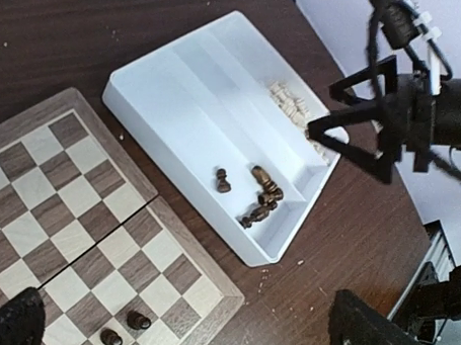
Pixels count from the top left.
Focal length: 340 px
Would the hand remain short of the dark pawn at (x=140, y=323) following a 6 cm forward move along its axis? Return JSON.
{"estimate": true}
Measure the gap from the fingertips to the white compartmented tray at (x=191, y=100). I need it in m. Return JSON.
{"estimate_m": 0.36}
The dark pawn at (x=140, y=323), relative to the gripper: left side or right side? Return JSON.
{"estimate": "left"}
